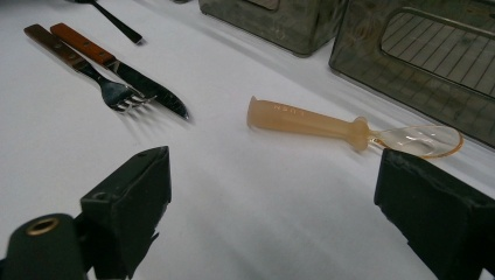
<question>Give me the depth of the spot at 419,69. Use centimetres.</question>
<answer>~16.5cm</answer>
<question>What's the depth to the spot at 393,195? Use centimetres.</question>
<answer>~8.3cm</answer>
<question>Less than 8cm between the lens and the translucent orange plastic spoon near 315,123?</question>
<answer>No</answer>
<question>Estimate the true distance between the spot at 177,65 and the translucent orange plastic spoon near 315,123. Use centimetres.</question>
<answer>~13.3cm</answer>
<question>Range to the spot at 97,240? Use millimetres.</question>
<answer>~59mm</answer>
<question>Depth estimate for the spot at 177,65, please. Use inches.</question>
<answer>~8.8in</answer>
